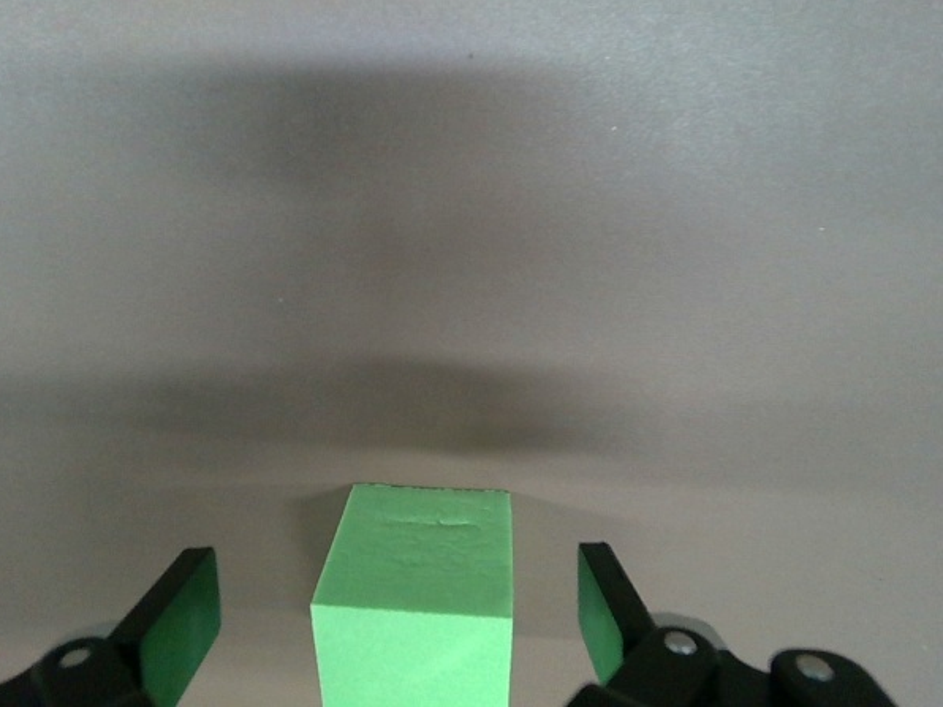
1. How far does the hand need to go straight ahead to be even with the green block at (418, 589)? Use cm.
2.2 centimeters.
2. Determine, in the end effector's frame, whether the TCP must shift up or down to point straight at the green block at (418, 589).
Down.
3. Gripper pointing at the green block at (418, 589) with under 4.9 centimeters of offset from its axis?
Yep.
